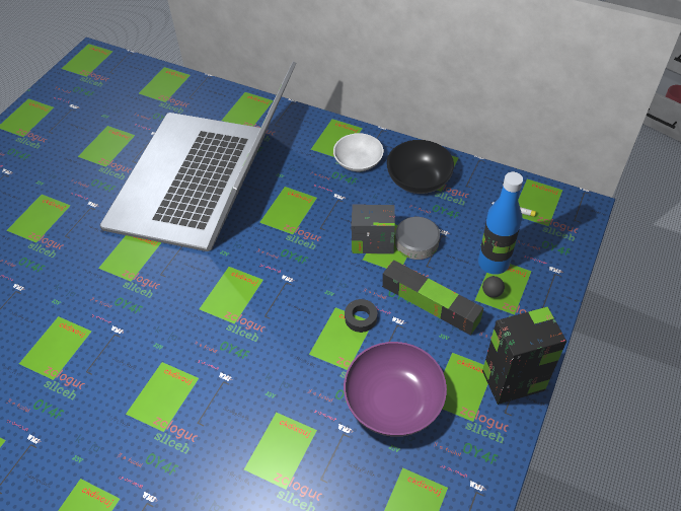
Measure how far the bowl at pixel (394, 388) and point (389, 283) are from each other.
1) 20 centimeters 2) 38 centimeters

1) 20 centimeters

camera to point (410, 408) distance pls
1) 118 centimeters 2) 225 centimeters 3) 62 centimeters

1) 118 centimeters

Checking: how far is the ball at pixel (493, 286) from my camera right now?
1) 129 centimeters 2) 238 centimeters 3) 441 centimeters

1) 129 centimeters

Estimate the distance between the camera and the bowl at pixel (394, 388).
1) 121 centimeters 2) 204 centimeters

1) 121 centimeters

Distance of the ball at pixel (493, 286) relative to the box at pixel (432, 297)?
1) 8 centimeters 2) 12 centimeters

2) 12 centimeters

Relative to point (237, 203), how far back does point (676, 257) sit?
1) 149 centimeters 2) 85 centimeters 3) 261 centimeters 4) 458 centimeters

2) 85 centimeters

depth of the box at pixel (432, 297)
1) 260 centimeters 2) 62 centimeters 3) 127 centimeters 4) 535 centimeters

3) 127 centimeters

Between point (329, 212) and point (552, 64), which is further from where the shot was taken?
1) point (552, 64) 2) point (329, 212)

1) point (552, 64)

